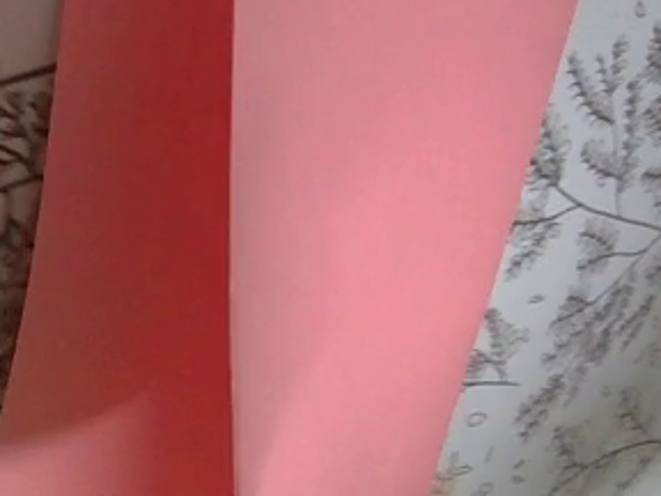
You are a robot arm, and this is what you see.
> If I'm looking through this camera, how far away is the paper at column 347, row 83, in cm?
Estimated at 11.2 cm.
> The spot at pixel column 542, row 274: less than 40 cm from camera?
Yep.
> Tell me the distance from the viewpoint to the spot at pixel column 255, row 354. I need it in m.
I'd estimate 0.111 m.
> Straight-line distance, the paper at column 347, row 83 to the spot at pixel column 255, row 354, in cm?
Somewhere around 3.6 cm.
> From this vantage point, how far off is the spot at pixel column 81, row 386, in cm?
The depth is 10.0 cm.
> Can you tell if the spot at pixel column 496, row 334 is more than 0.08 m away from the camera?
Yep.
